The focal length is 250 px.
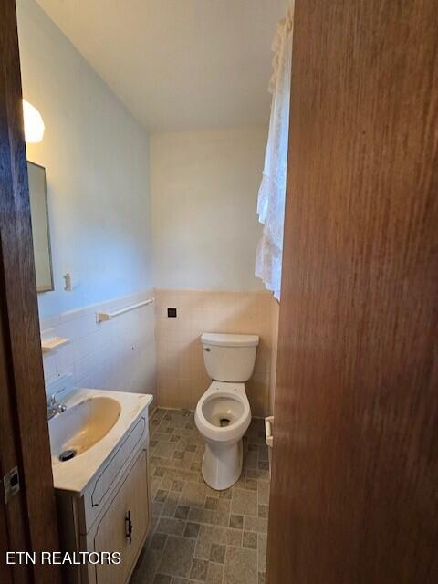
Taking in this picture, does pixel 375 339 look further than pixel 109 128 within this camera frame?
No

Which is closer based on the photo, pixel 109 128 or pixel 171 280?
pixel 109 128

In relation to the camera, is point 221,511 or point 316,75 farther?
point 221,511

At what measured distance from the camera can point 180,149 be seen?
210 cm

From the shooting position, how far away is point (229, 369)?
2.06 meters

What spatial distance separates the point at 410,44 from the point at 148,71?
1.67 m

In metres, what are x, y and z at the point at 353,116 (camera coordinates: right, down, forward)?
(0.17, -0.22, 0.32)

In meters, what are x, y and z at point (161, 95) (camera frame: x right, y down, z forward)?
(-0.38, -1.28, 1.62)

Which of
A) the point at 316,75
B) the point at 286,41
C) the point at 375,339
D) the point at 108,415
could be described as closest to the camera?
the point at 375,339

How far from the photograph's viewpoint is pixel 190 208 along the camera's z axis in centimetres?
215

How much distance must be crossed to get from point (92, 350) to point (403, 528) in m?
1.51

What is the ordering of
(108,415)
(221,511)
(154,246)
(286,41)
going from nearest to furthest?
(286,41), (108,415), (221,511), (154,246)

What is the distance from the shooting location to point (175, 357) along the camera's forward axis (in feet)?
7.61

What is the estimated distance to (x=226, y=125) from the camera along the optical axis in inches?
77.9

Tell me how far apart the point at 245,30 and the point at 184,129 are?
3.18 feet

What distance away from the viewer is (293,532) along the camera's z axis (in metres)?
0.54

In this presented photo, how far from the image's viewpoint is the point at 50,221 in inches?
45.2

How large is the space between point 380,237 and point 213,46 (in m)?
1.55

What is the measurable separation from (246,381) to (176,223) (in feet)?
5.04

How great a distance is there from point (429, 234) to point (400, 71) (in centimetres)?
16

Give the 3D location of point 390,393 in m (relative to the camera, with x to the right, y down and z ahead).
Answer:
(0.17, 0.10, 0.24)

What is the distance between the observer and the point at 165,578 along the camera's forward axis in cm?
113

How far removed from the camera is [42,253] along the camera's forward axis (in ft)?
3.59
